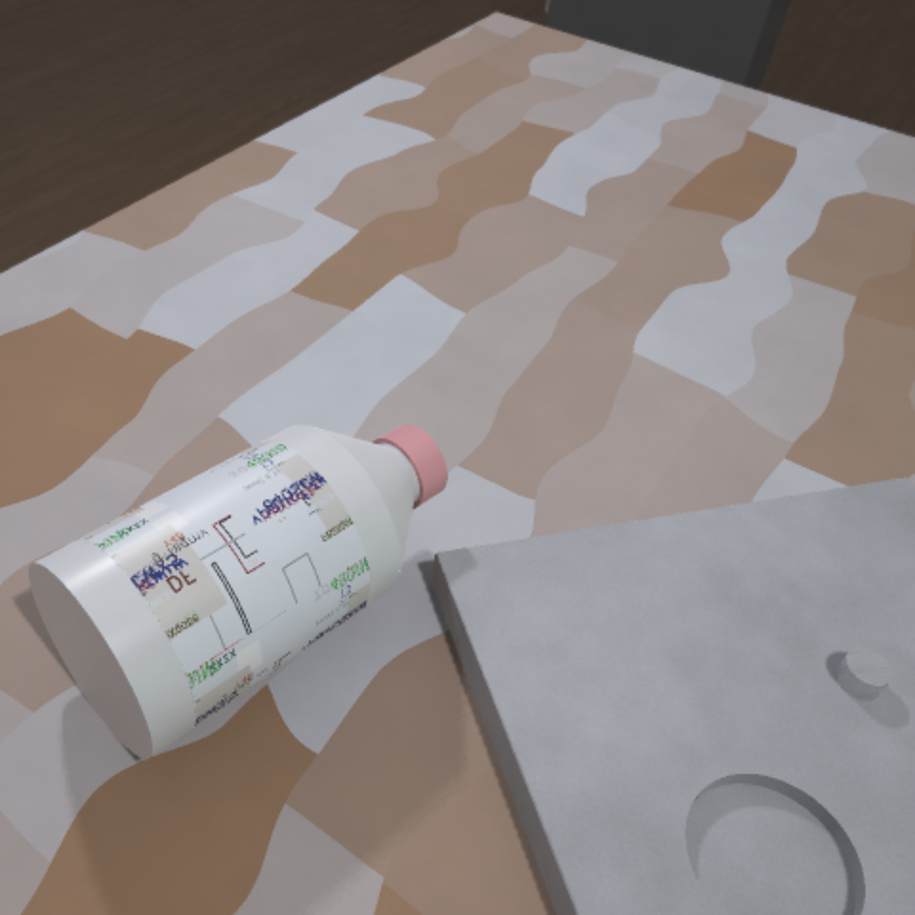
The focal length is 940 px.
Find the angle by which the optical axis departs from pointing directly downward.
47°

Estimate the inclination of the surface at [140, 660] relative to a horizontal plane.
46°

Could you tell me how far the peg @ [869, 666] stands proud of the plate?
0.009 m

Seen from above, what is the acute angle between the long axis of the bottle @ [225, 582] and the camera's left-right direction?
46°

